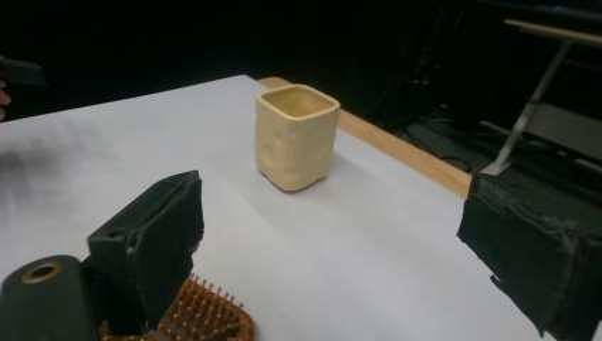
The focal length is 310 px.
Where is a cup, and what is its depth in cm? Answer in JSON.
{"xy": [296, 137], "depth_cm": 34.5}
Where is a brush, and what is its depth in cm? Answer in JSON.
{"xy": [206, 316], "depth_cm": 24.3}
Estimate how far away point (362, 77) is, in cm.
155.2
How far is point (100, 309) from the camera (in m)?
0.064
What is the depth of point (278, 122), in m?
0.344
